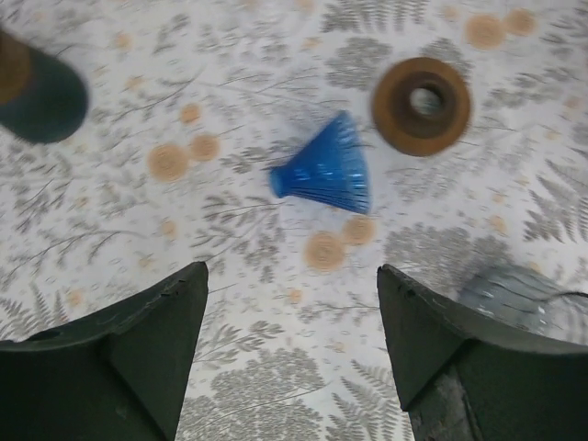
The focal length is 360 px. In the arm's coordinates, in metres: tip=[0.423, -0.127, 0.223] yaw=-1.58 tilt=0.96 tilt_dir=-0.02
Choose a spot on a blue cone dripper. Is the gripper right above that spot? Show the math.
Blue cone dripper: pixel (327, 172)
Going straight down, the gripper lands at: (288, 264)
Gap right in the image ≈ 0.032 m
Gap up in the image ≈ 0.079 m
Image right, in the arm's axes = (cos(yaw), sin(yaw)) = (cos(-1.58), sin(-1.58)) = (-0.009, -1.000)
Image up, in the arm's axes = (-sin(yaw), cos(yaw)) = (1.000, -0.009)
Move = gap right × image right + gap up × image up = 0.032 × (-0.009, -1.000) + 0.079 × (1.000, -0.009) = (0.079, -0.033) m
Goal = tip + move = (0.423, -0.127) + (0.079, -0.033) = (0.502, -0.160) m
Length of the move = √(0.079² + (-0.033)²) = 0.086 m
Lined up (within 0.02 m)? 0.086 ≥ 0.02, so no
